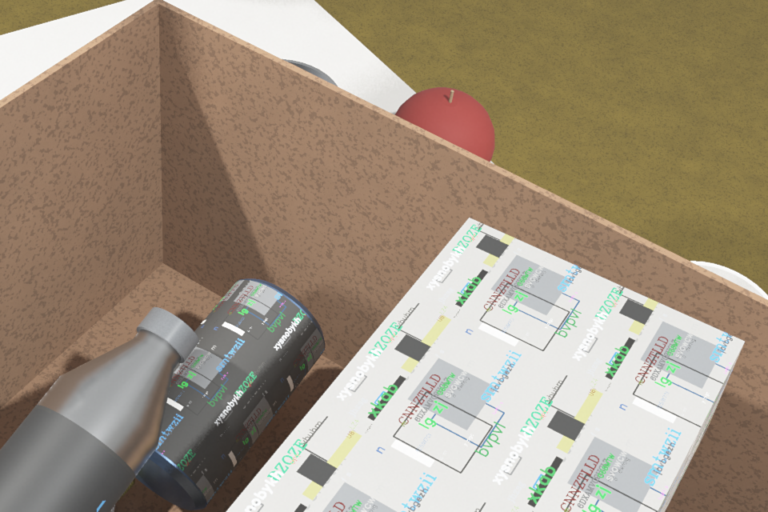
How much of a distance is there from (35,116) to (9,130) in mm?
19

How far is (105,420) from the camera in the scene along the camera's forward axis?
1.707ft

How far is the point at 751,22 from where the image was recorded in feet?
9.02

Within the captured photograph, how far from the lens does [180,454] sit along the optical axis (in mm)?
572

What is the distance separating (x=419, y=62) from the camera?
8.035ft

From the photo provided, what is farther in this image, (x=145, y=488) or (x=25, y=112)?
(x=145, y=488)

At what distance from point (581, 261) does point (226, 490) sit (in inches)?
10.15

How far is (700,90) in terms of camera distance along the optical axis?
2.52 m

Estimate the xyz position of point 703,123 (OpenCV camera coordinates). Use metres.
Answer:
(0.706, -0.292, 2.435)

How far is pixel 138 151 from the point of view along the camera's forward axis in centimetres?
68.1

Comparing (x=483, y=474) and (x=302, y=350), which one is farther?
(x=302, y=350)

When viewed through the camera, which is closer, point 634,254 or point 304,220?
point 634,254

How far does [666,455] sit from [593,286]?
9.2 centimetres

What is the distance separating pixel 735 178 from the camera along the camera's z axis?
2.32 meters

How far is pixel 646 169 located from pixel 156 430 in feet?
6.22

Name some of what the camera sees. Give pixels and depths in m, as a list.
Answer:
- can (230, 390): 0.593 m

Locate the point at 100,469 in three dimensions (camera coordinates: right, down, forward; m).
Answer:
(-0.133, 0.100, 0.516)

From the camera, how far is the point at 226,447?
1.931ft
